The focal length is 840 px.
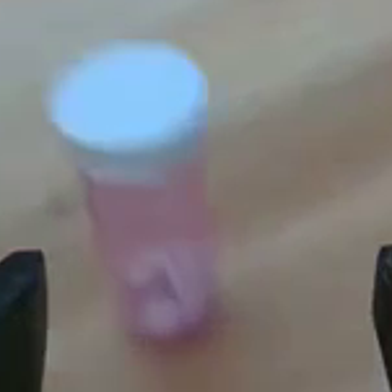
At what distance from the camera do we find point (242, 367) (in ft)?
0.570

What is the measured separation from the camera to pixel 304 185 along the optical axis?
0.205 metres

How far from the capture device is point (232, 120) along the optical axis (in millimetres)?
221

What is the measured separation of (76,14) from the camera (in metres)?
0.257

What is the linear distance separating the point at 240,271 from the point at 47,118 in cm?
7.3

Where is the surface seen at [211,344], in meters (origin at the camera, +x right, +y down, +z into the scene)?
(0.003, 0.031, 0.178)

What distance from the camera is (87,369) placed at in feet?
0.578

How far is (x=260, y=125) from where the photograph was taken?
0.219 metres

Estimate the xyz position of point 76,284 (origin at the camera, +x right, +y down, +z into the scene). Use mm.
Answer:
(-27, 20, 190)

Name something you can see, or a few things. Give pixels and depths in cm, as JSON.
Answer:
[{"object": "upright pink medicine bottle", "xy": [138, 193], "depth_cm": 13.9}]

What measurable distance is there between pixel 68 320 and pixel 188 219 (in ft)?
0.154

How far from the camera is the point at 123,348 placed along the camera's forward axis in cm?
17.8

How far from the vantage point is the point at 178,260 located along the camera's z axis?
0.522ft

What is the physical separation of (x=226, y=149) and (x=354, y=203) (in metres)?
0.035

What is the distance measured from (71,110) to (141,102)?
0.46 inches
